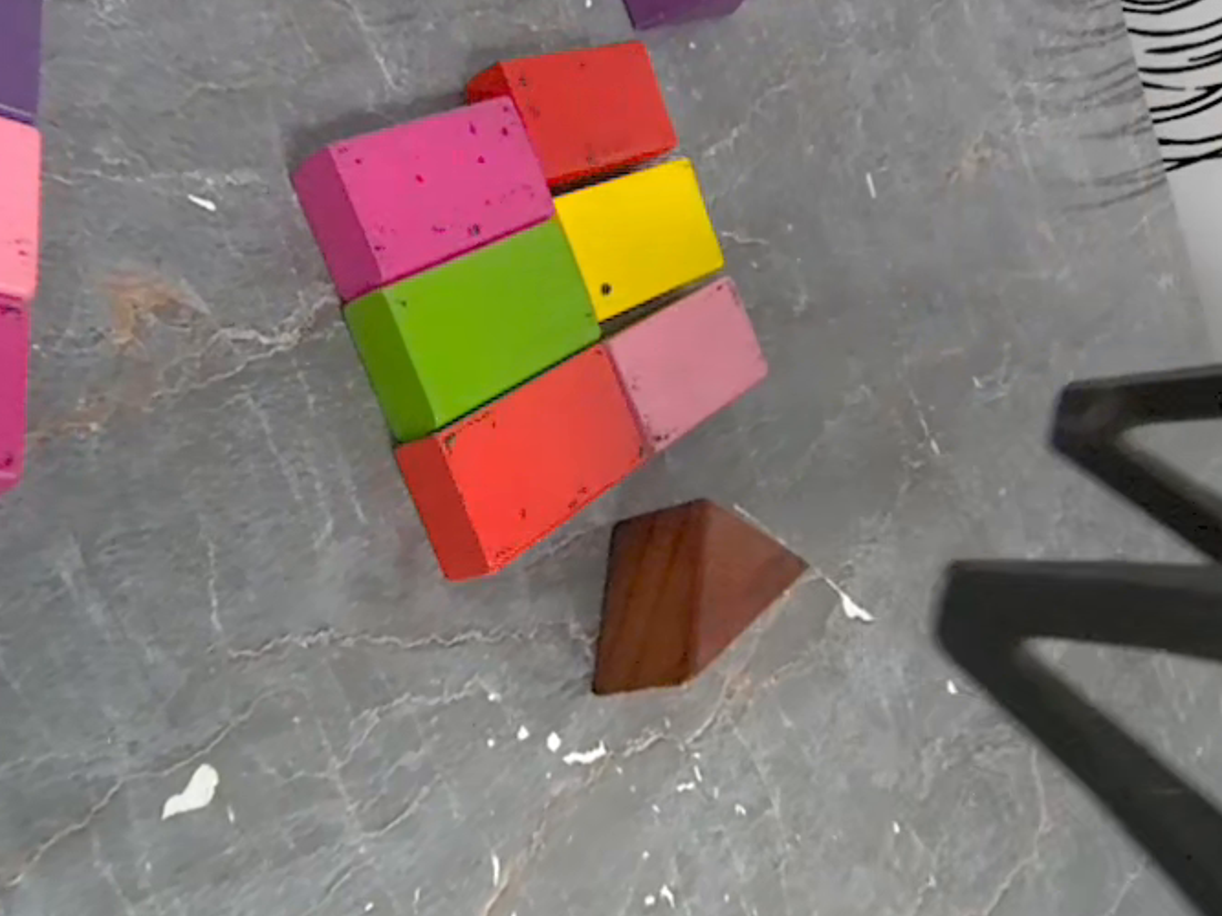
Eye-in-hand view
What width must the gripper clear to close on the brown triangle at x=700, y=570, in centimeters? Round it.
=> My estimate is 5 centimeters.
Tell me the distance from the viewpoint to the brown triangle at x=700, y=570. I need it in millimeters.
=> Somewhere near 274 millimeters.
